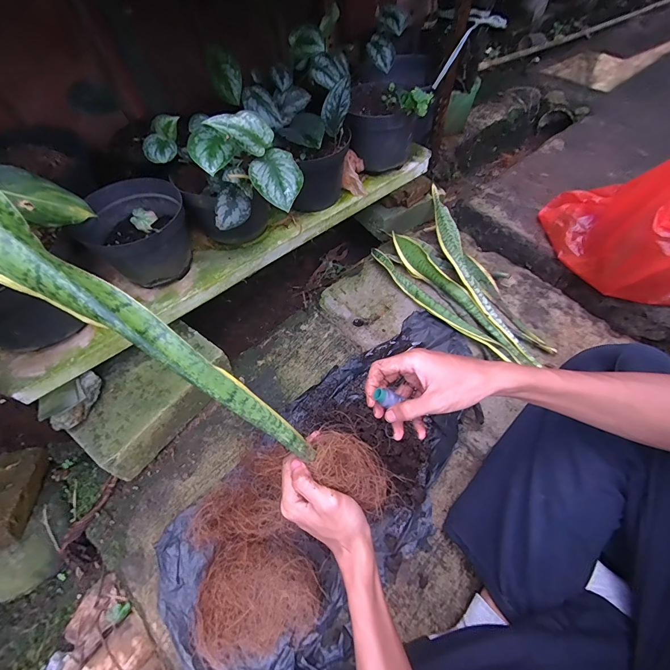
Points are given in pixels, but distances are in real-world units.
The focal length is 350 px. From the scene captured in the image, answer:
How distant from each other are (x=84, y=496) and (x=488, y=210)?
1149 millimetres

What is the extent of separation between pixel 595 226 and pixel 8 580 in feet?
4.196

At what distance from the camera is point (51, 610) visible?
57.2 cm

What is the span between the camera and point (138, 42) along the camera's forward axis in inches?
29.82

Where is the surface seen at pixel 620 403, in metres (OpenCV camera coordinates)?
(0.281, 0.067, 0.340)

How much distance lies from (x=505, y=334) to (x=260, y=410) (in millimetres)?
604

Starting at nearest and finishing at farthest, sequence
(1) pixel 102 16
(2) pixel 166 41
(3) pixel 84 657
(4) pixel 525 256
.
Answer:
1. (3) pixel 84 657
2. (1) pixel 102 16
3. (2) pixel 166 41
4. (4) pixel 525 256

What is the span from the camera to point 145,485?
23.47 inches

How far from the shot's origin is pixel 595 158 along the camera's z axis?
1.113m

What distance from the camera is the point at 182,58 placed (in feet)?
2.659

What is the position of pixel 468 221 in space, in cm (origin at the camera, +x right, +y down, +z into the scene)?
(39.1, -33.3, 101.3)

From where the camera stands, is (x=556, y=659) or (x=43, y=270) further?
(x=556, y=659)

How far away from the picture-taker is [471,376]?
0.338 metres

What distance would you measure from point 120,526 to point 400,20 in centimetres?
110.7

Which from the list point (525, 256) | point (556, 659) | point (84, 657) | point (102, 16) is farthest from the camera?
point (525, 256)

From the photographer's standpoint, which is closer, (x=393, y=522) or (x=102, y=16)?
(x=393, y=522)

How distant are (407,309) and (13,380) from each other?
0.717 metres

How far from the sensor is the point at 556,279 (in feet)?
2.953

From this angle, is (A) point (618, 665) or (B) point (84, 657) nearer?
(A) point (618, 665)

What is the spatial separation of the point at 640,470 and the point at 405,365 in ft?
1.007

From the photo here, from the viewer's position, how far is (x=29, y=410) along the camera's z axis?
0.549 m

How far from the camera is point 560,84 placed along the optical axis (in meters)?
1.407

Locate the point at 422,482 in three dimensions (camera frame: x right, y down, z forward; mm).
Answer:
(148, 248, 582)
